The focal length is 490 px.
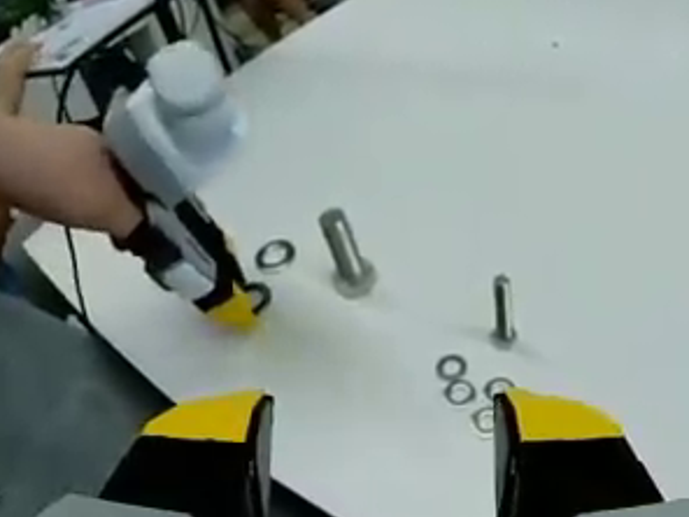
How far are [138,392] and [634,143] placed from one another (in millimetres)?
484

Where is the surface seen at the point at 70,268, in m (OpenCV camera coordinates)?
(-0.303, 0.022, 0.489)

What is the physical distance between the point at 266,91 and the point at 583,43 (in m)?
0.448

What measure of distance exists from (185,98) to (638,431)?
305mm

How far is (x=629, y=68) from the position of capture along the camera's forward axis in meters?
0.480

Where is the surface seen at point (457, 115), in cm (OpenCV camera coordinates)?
(12.1, -15.2, 50.1)

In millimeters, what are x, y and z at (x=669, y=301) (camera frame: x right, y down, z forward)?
(216, 37, 279)

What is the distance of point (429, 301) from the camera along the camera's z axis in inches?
13.54

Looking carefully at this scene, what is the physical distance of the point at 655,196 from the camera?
0.343 meters

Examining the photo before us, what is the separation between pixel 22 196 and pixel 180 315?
0.189 m

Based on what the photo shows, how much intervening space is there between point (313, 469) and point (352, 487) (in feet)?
0.091

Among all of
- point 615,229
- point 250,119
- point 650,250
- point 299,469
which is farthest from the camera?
point 250,119

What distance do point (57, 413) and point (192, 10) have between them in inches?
96.26

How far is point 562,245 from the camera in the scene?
0.342m

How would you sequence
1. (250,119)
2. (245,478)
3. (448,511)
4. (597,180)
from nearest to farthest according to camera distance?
(245,478) → (448,511) → (597,180) → (250,119)

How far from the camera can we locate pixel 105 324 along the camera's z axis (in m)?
0.412

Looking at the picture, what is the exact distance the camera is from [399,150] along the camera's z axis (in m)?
0.481

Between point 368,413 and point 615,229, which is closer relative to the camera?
point 368,413

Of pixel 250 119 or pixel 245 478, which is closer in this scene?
pixel 245 478

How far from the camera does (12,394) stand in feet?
0.985

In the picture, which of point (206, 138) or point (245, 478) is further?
point (206, 138)

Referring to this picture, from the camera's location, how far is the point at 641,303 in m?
0.286

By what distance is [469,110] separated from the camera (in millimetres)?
500
